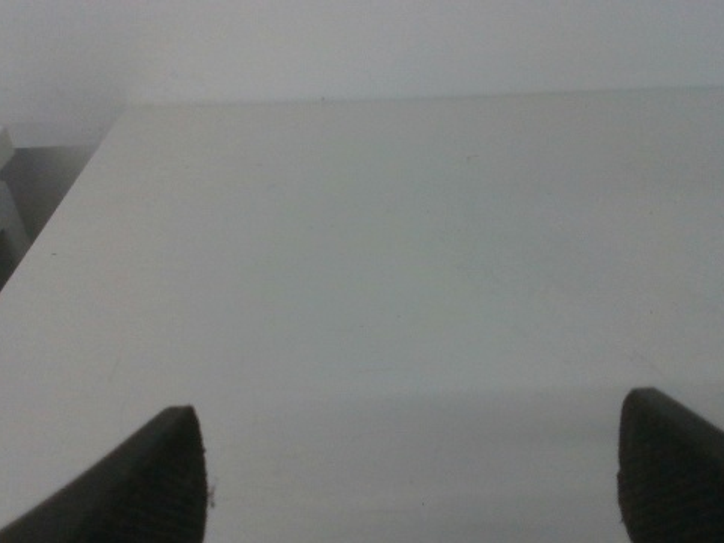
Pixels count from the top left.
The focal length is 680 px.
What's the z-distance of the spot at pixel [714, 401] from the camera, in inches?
11.4 in
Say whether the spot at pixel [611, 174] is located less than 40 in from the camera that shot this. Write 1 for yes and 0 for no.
1
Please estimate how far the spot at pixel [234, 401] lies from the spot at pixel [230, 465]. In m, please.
0.036 m
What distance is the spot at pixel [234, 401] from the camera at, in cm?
31.2 cm
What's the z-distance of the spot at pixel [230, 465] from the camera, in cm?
28.2 cm
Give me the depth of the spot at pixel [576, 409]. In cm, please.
29.2 cm
